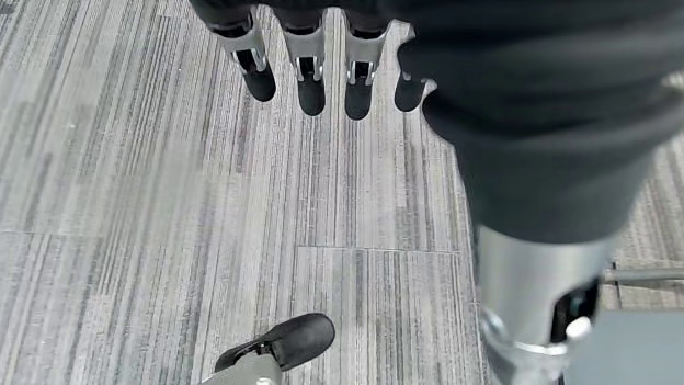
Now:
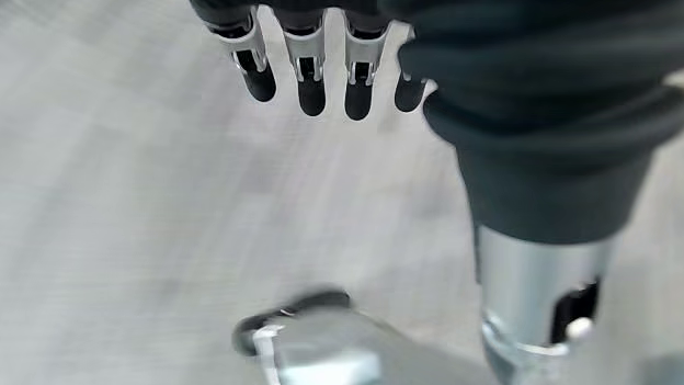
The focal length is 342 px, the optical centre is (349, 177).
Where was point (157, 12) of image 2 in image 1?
out of view
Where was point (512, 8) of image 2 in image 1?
on the gripper
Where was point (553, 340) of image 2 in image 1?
on the gripper
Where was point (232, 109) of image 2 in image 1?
[66, 212]
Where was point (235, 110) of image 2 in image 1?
[69, 212]
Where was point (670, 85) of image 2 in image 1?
on the gripper
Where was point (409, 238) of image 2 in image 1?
[300, 271]
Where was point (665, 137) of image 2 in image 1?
on the gripper
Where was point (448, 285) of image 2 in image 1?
[352, 301]
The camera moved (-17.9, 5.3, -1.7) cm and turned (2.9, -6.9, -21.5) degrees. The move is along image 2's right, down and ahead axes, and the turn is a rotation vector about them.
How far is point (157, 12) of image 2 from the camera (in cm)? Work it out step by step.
In image 1: out of view, so can't triangulate
Depth by eye ≈ 68.7 cm
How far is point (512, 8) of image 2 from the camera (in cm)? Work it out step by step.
In image 1: it moves with the camera, so can't triangulate
Depth by eye ≈ 4.9 cm
